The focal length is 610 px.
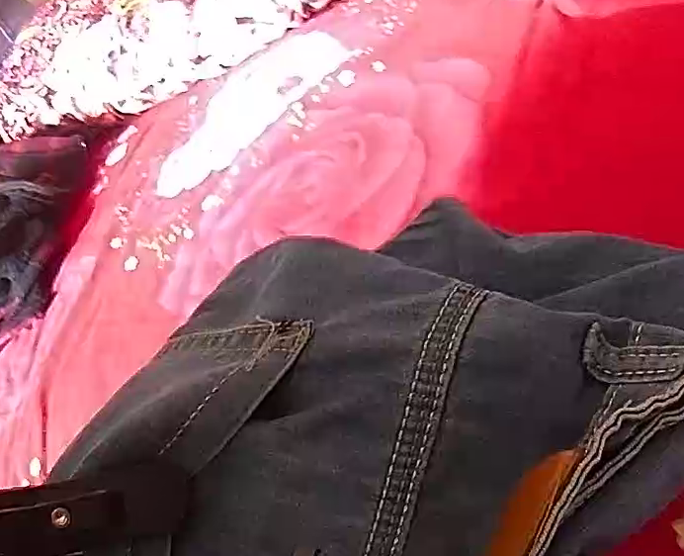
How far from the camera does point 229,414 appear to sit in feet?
0.55

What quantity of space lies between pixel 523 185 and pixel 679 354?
0.606ft

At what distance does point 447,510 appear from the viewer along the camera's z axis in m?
0.13

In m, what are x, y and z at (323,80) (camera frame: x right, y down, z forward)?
(-0.020, -0.176, 0.525)

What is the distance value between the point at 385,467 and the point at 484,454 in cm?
2.4

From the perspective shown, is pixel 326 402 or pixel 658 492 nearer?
pixel 658 492

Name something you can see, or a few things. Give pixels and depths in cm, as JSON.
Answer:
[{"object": "pants", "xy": [402, 439], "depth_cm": 14.6}, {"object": "blanket", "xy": [621, 101], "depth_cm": 30.3}]

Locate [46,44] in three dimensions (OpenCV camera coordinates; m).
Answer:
(-0.508, -0.419, 0.906)

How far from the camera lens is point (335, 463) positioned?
148mm

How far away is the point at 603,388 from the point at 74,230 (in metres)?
0.74

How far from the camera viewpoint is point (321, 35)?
2.003 feet

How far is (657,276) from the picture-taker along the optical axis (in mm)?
154

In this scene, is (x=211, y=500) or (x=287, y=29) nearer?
(x=211, y=500)

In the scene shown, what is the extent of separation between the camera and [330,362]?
0.539ft

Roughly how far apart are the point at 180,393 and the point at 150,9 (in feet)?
2.34

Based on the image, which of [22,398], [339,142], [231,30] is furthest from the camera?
[231,30]

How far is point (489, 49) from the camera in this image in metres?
0.41

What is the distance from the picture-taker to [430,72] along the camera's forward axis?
430mm
